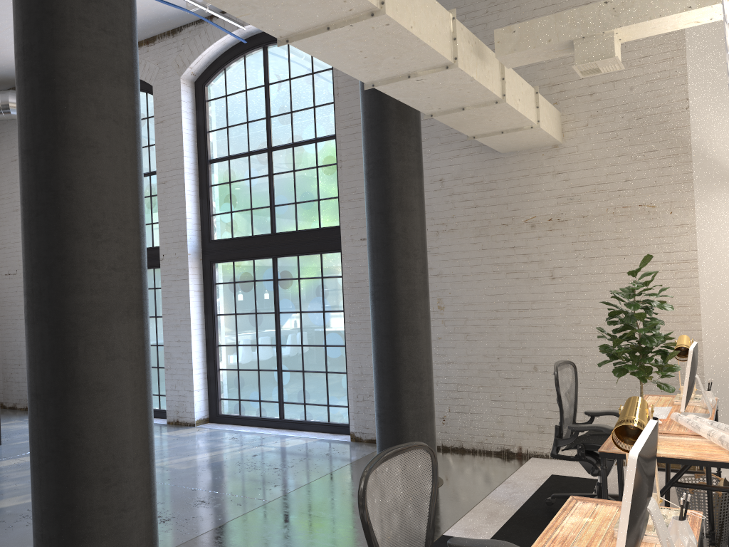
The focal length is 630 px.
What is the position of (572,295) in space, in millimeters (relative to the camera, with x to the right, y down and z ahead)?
(1957, 119, 5952)

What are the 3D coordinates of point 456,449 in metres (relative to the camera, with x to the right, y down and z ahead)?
(0.96, 1.73, 6.57)

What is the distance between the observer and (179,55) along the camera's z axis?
28.2ft

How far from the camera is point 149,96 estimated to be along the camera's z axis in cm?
937

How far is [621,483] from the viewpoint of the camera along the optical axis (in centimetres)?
390

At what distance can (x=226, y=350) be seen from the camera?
8.64m

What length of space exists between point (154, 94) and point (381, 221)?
5129mm

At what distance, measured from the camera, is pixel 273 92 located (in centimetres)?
816

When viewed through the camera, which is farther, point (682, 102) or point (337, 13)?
point (682, 102)

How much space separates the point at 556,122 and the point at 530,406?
2.71 meters

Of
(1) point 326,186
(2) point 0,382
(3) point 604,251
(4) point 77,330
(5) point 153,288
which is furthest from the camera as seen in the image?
(2) point 0,382

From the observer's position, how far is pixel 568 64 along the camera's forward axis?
5945 mm

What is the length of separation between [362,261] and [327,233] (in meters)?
0.79

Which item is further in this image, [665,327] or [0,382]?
[0,382]

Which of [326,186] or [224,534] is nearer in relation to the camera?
[224,534]

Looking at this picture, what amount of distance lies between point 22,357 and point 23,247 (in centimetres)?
898

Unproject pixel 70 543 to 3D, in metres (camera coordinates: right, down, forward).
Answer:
(-1.23, 1.09, 2.65)

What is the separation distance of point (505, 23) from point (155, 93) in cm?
503

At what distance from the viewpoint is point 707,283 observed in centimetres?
537

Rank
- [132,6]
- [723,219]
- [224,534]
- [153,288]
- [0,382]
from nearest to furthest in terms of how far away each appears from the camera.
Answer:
[132,6], [224,534], [723,219], [153,288], [0,382]

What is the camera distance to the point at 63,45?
8.82ft

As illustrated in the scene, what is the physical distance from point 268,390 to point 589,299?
4311 mm

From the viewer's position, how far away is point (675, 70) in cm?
548
